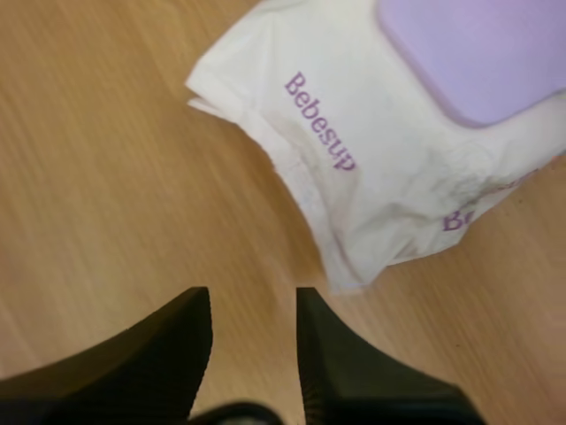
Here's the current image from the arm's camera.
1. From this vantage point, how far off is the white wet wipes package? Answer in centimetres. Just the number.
12.2
